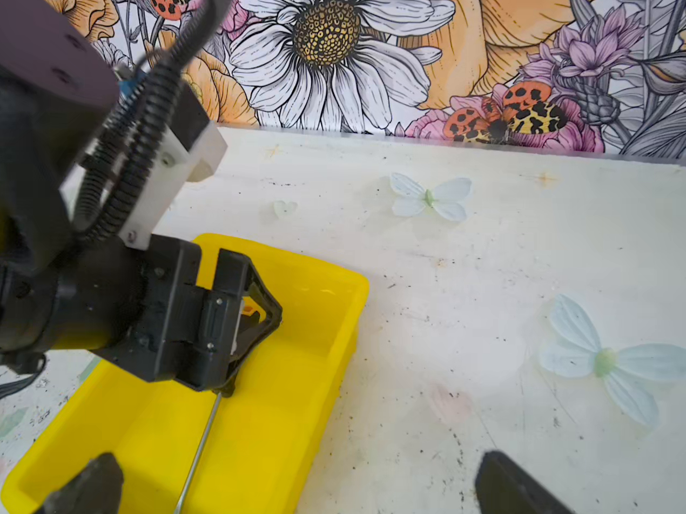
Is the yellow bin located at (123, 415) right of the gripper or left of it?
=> Left
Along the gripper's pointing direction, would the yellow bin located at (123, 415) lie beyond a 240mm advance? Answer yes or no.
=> No
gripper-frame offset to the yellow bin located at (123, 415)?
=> Left 147mm, down 160mm and forward 160mm
